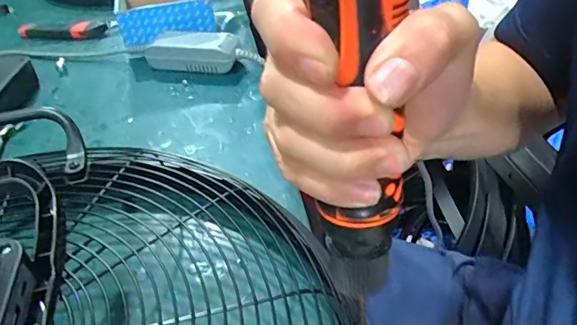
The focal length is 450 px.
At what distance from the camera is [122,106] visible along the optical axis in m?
0.561

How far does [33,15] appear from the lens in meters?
0.831

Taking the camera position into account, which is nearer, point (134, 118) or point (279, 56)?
point (279, 56)

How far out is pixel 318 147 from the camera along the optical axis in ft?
0.580

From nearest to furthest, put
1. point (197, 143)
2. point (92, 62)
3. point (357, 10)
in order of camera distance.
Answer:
point (357, 10) < point (197, 143) < point (92, 62)

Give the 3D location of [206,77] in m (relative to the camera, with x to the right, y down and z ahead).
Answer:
(-0.108, -0.112, 0.598)

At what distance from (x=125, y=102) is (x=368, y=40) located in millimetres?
469

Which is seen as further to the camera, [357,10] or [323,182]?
[323,182]

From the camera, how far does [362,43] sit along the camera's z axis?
16.3 centimetres

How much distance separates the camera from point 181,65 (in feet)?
1.981

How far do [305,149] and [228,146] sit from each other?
12.36 inches

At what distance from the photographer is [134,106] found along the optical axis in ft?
1.828

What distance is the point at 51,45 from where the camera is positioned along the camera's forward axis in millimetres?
682

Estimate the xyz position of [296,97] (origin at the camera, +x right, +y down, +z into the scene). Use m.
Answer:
(0.003, -0.024, 0.170)

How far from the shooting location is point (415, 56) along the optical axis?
15.8 cm

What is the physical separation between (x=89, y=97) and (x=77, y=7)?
0.349 m

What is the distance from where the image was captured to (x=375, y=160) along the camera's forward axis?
17.7cm

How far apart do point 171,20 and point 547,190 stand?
1.653 ft

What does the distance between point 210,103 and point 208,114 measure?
0.034m

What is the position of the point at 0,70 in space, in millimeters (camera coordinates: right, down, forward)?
(-387, -124, 610)

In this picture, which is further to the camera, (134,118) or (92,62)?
(92,62)

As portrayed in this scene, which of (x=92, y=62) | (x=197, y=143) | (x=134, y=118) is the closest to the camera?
(x=197, y=143)

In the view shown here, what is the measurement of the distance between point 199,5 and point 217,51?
0.093 m
